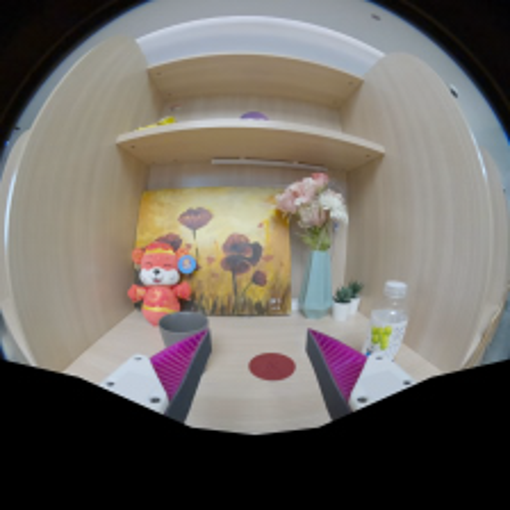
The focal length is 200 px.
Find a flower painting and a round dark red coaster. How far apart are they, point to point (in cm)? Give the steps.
Flower painting: pixel (217, 256), depth ≈ 58.1 cm
Round dark red coaster: pixel (272, 365), depth ≈ 33.7 cm
Offset in the image plane ≈ 25.2 cm
Depth offset = 58.1 - 33.7 = 24.4 cm
Straight-line distance = sqrt(offset in the image plane^2 + depth offset^2) = sqrt(25.2^2 + 24.4^2) = 35.1 cm
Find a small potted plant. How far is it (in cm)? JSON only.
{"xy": [347, 299], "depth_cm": 53.7}
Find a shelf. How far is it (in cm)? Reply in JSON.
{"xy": [251, 142], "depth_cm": 48.1}
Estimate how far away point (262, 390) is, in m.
0.27
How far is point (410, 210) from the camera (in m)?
0.35
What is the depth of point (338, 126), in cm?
63.7
